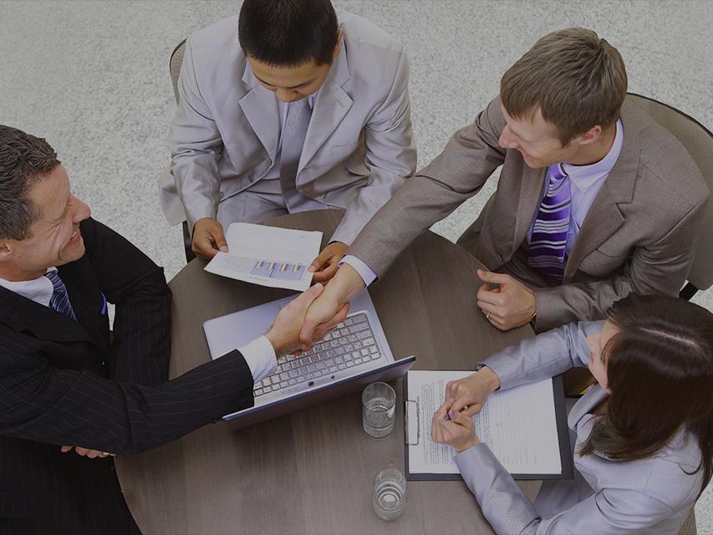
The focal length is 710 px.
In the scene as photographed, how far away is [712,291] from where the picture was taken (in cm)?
279

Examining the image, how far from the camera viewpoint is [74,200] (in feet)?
5.22

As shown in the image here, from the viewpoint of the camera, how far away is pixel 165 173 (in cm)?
226

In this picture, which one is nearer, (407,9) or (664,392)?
(664,392)

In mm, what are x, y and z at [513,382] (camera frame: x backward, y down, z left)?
(-1621, 261, -358)

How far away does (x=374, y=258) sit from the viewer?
5.85ft

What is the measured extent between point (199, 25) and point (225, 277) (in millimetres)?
2027

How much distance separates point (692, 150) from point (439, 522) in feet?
3.88

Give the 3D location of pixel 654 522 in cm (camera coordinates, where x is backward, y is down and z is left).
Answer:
(-139, 50, -58)

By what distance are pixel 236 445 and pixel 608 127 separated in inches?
43.2

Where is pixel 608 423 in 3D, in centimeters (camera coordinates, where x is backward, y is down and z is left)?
(-142, 31, -51)

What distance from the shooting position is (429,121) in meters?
3.23

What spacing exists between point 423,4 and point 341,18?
5.51ft

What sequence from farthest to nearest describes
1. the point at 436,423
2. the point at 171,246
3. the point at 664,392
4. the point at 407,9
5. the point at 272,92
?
the point at 407,9 → the point at 171,246 → the point at 272,92 → the point at 436,423 → the point at 664,392

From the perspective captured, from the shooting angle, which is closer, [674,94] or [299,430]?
[299,430]

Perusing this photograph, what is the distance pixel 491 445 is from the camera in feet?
5.12

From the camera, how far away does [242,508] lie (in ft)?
4.85

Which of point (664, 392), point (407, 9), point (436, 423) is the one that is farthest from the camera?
point (407, 9)

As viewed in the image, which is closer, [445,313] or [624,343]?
[624,343]

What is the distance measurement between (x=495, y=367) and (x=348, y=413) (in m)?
0.35

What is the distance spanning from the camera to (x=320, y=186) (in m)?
2.25

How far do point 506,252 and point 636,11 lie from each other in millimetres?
2137

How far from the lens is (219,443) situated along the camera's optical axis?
156cm
